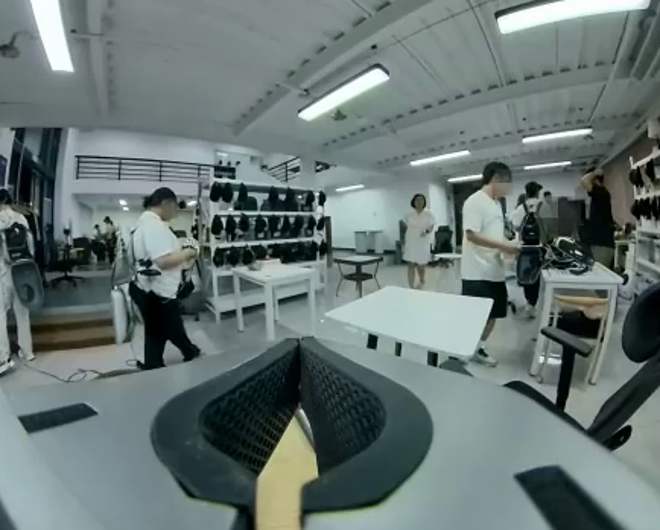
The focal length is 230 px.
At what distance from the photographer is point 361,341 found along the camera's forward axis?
239.0 cm

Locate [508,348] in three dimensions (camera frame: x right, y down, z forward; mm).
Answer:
(1763, 866, 1997)

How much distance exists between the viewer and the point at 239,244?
291.2 centimetres

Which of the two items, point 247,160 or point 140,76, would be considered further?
point 247,160

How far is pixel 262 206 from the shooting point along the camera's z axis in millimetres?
3180

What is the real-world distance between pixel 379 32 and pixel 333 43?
49.6 centimetres

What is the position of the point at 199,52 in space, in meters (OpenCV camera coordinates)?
(-1.195, -1.956, 1.389)

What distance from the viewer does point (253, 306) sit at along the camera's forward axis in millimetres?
3370

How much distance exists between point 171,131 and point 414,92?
3444mm

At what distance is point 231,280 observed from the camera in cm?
318.4

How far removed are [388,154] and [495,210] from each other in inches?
151.79

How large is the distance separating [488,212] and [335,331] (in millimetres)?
1934

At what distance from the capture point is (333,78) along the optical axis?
2.060 metres

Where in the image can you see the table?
(277, 503)

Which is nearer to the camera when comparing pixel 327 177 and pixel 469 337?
pixel 469 337

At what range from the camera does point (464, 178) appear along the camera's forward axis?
16.487 ft

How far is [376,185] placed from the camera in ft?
17.348
